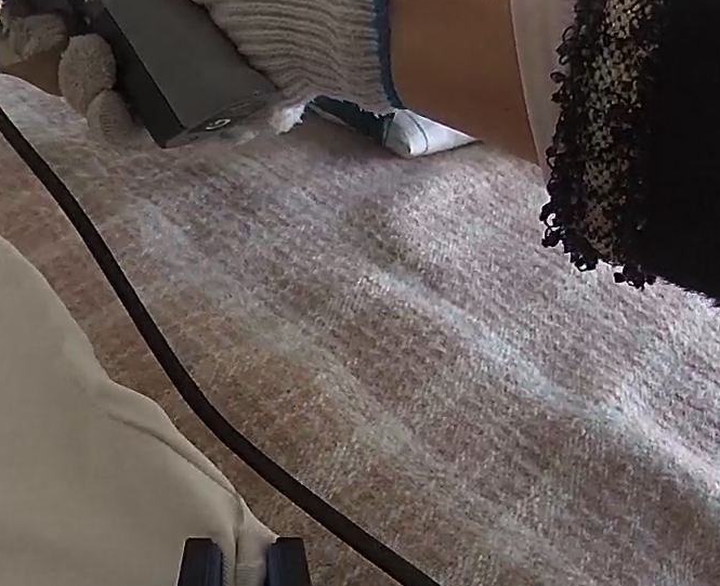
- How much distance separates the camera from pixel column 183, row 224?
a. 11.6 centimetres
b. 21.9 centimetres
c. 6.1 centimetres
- b
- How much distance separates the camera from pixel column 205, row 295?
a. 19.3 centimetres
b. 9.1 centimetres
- a
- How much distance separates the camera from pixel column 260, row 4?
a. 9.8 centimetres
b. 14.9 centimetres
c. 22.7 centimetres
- b
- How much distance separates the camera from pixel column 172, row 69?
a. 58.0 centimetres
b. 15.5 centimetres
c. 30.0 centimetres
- b
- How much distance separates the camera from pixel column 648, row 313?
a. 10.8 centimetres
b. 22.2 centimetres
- b
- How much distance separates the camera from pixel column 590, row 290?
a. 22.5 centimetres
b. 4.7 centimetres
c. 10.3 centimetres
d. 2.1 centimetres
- a
